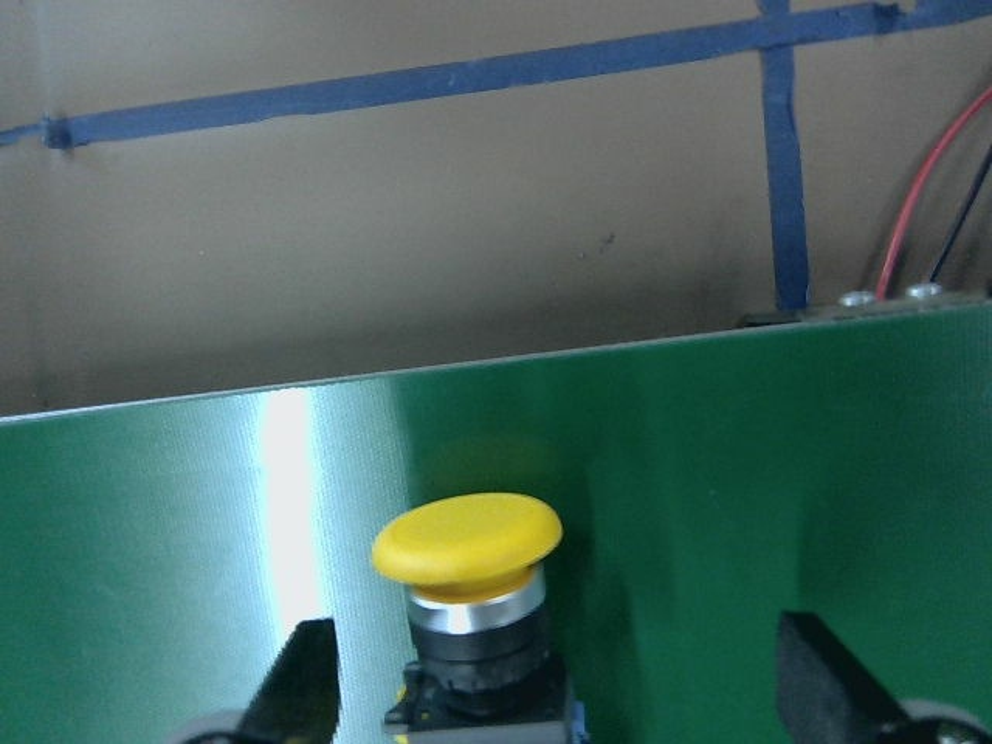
[request] Please report the distance between the fingertips and the yellow cap.
[reply] 0.035 meters.
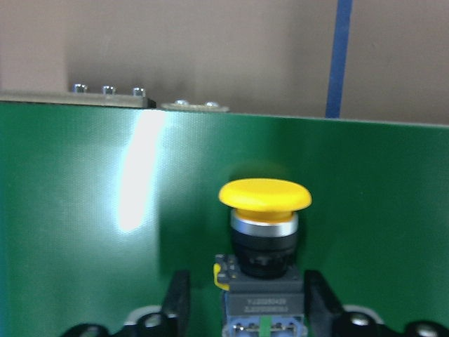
[request] Please report the distance between the fingertips and the yellow cap at 261,199.
[reply] 0.052 meters.
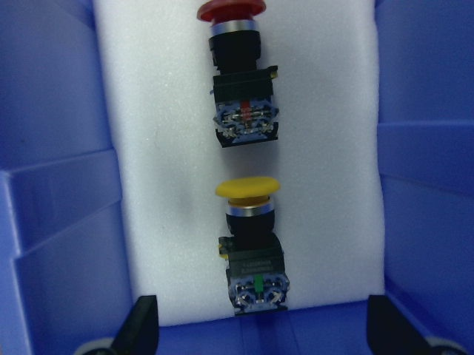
[request] Please report the distance between the fingertips and the yellow cap.
[reply] 0.055 meters.
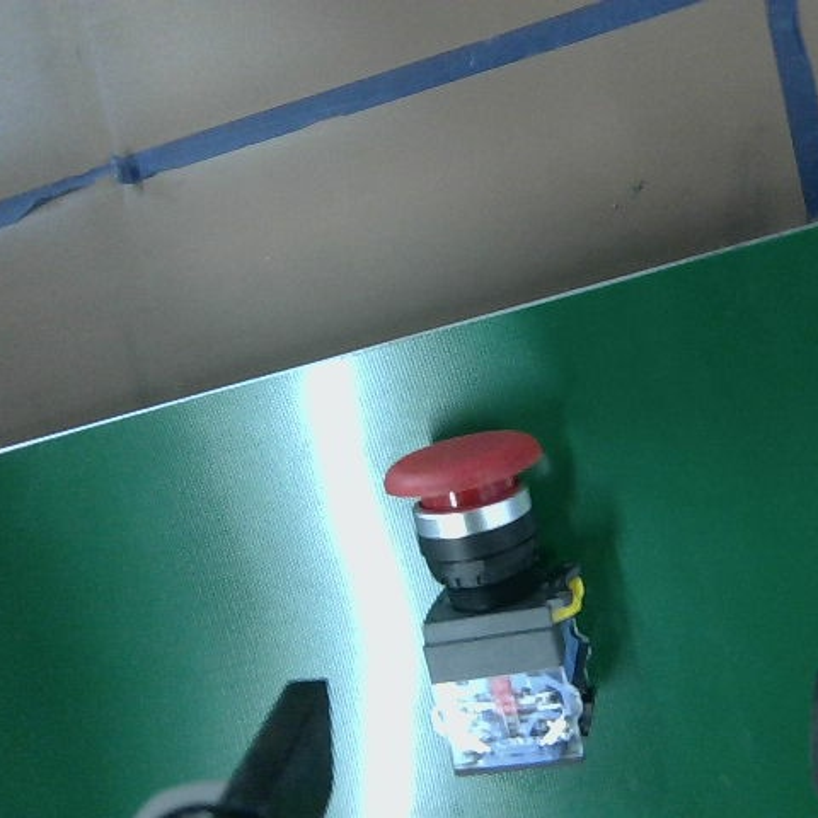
[request] Please report the distance between the fingertips and the red button.
[reply] 0.056 meters.
